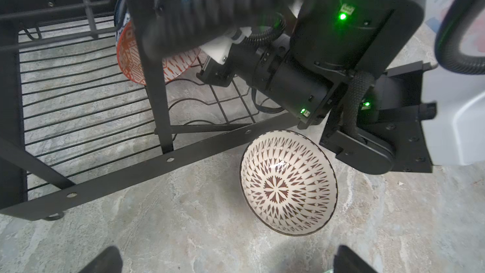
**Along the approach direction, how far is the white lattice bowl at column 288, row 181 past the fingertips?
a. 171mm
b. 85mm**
a

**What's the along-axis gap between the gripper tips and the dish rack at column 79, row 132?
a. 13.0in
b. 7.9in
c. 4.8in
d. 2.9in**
b

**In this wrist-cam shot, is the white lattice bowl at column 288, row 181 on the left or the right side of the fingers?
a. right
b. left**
a

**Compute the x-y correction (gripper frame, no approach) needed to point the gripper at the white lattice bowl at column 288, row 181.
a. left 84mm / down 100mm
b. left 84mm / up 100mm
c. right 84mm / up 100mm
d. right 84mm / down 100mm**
d

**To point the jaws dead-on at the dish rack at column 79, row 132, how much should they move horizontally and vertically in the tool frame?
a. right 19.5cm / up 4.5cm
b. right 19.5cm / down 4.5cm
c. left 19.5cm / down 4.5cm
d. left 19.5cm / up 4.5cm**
c

